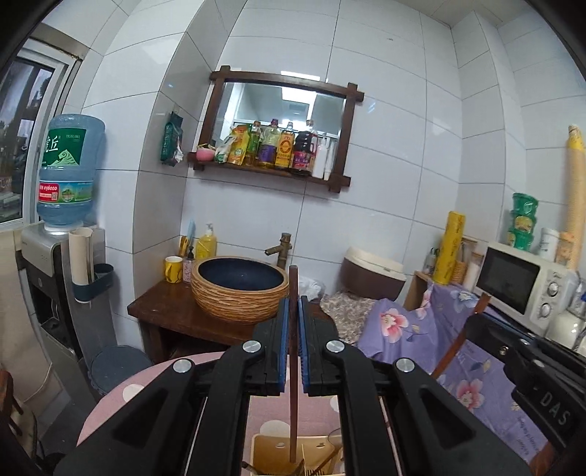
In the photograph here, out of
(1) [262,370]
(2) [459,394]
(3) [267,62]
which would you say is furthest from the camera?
(3) [267,62]

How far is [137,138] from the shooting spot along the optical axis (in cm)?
57.3

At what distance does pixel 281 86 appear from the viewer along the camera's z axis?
0.904m

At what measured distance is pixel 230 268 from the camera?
97.5 centimetres

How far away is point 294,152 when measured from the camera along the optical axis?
891 mm

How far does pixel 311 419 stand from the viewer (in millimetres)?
392

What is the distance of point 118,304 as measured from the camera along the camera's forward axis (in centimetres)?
70.1

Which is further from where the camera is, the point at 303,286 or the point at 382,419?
the point at 303,286

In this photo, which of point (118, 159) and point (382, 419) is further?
point (118, 159)

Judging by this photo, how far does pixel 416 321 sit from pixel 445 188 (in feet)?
2.572

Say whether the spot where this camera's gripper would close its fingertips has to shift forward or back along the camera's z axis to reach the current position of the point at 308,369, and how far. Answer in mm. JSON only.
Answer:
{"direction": "back", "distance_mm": 62}

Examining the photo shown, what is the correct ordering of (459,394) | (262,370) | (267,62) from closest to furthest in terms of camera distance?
(262,370) < (459,394) < (267,62)

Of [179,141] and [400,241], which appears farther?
[400,241]

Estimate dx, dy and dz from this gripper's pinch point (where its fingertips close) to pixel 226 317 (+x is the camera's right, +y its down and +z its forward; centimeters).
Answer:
(-22.1, 20.0, 56.3)

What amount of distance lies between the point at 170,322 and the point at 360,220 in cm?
93.3

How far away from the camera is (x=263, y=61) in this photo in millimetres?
867

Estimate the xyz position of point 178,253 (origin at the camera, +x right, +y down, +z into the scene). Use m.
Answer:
(-0.563, 0.039, 1.003)

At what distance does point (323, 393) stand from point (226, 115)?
1181 millimetres

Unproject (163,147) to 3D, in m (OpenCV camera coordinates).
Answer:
(-0.491, -0.375, 0.686)

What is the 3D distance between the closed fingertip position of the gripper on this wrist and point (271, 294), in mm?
604

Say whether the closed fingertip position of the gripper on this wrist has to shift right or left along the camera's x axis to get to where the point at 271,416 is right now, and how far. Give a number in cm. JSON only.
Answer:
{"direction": "left", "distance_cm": 4.9}

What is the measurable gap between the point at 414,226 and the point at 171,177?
3.977ft

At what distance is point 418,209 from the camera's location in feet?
3.459

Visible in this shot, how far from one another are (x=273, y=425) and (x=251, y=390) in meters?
0.445

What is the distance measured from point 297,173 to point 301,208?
18.8cm

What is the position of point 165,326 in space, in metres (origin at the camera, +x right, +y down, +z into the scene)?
(-0.437, 0.273, 0.643)

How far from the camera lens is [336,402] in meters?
0.451
